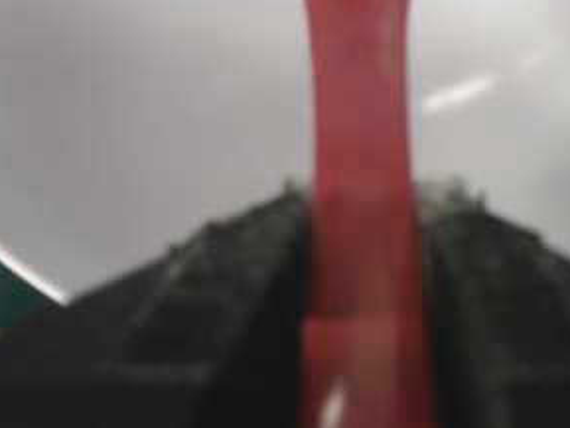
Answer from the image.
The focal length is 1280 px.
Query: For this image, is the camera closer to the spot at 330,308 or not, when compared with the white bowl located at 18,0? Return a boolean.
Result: true
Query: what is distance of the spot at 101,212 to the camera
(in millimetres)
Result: 225
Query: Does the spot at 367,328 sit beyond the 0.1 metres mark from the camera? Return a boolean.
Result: true
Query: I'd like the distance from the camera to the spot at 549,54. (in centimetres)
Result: 22.9
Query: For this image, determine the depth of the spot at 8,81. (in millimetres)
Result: 222
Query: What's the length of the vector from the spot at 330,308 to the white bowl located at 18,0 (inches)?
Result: 4.3
